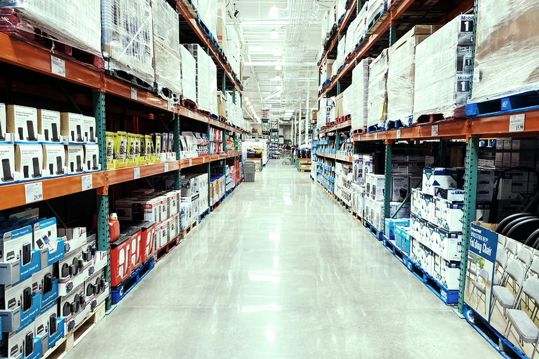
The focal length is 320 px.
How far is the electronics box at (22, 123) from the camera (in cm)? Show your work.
Endpoints: (22, 106), (22, 141)
Physical size ~ 20.5 cm
Size in pixels = 141 - 106 = 35 px
Distance from the camera = focal length * physical size / size in pixels = 320 * 20.5 / 35 = 187.4 cm
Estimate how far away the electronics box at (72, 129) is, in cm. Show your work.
Endpoints: (71, 112), (71, 142)
Physical size ~ 21.0 cm
Size in pixels = 142 - 112 = 30 px
Distance from the camera = focal length * physical size / size in pixels = 320 * 21.0 / 30 = 224.0 cm
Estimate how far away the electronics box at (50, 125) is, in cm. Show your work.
Endpoints: (48, 110), (48, 141)
Physical size ~ 20.4 cm
Size in pixels = 141 - 110 = 31 px
Distance from the camera = focal length * physical size / size in pixels = 320 * 20.4 / 31 = 210.6 cm
